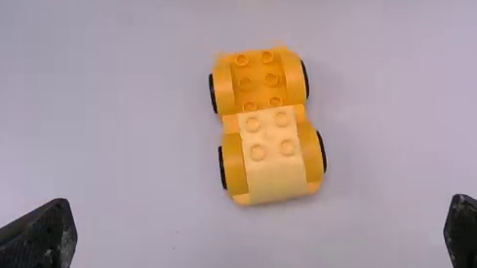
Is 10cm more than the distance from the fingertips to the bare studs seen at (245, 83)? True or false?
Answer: false
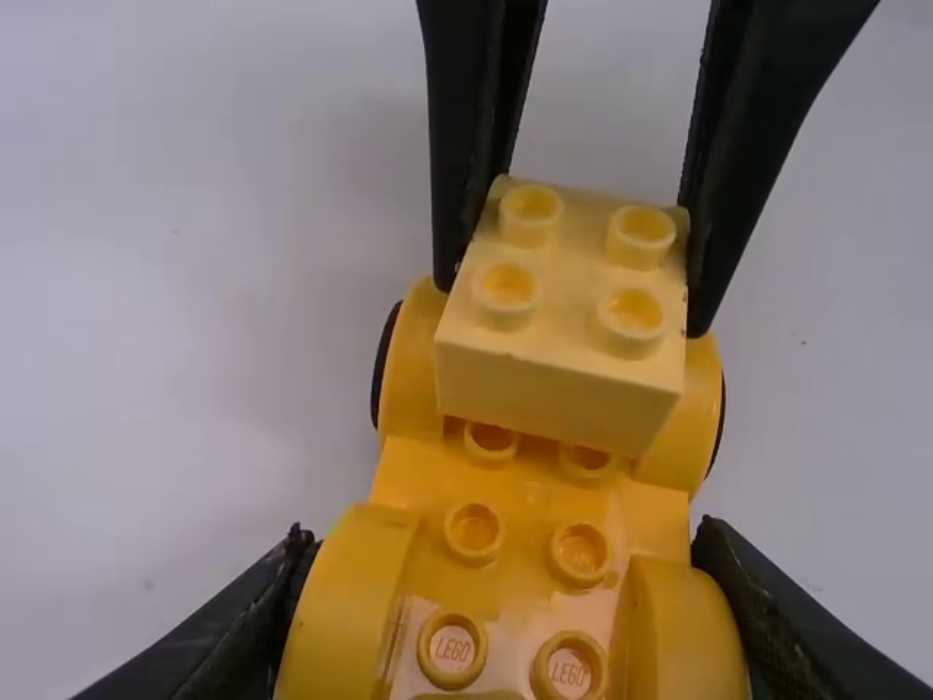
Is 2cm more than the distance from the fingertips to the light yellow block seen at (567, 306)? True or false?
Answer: false
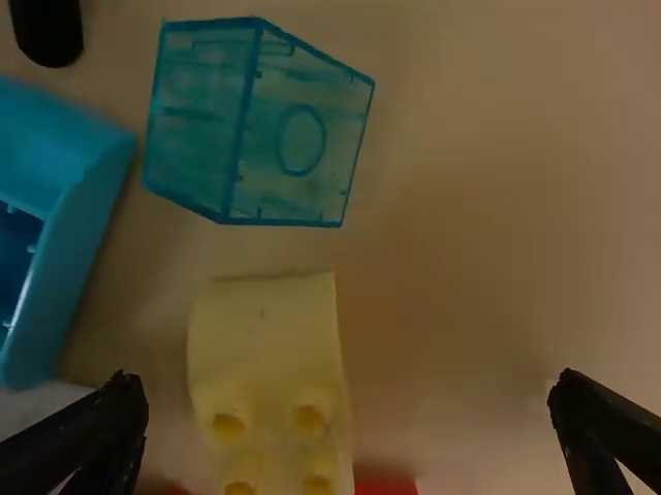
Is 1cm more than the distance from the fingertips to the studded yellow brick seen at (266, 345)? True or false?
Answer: false
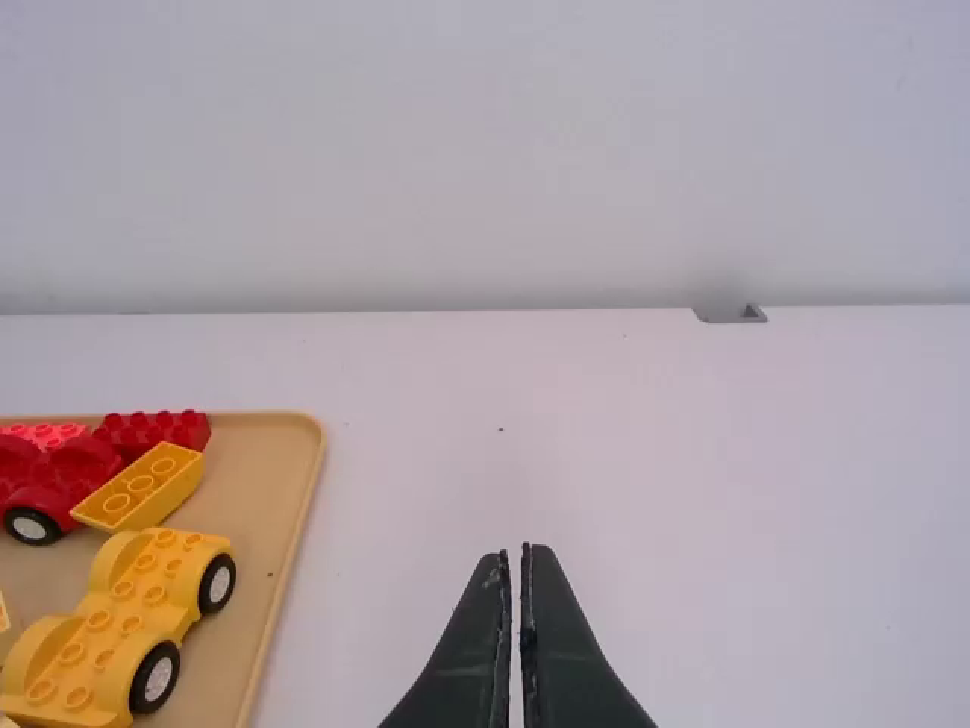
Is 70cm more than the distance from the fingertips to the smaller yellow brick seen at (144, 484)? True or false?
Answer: true
